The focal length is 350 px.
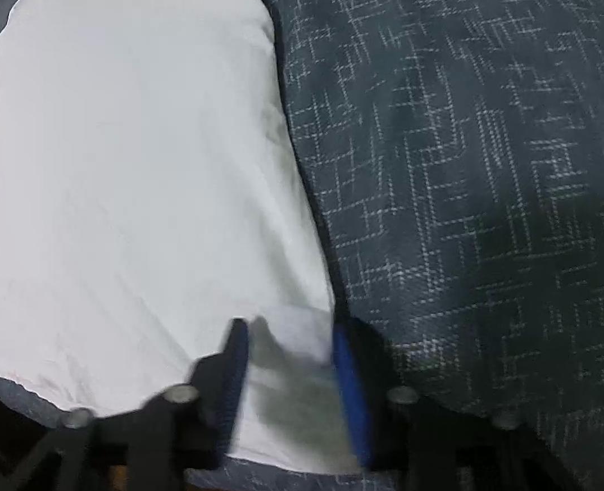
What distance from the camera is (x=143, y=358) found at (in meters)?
0.167

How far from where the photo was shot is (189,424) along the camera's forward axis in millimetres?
72

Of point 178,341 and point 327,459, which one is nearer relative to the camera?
point 327,459

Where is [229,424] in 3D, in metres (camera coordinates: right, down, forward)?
(-0.018, 0.045, 0.078)

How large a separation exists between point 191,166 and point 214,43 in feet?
0.228

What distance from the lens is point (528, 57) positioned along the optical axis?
98 millimetres

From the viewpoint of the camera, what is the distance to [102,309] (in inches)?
7.18

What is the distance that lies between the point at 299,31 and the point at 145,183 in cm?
11.1

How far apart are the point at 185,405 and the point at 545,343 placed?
10.8cm

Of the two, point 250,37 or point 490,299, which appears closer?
point 490,299

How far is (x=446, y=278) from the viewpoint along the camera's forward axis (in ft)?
0.342

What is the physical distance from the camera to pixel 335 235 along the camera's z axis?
12.3cm

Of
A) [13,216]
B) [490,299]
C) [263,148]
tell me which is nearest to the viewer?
[490,299]

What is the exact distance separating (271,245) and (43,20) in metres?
0.435

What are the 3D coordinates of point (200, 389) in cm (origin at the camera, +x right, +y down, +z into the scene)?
(-2.6, 3.8, 8.3)

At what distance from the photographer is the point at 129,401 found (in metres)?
0.171

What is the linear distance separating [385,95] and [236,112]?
6.5 cm

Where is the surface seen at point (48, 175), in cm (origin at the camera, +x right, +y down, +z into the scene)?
(-20.6, -5.7, 22.2)

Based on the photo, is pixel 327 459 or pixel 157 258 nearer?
pixel 327 459

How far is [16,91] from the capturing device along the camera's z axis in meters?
0.274

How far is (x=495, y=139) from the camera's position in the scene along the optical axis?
102 millimetres

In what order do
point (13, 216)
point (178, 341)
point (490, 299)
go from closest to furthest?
point (490, 299) < point (178, 341) < point (13, 216)
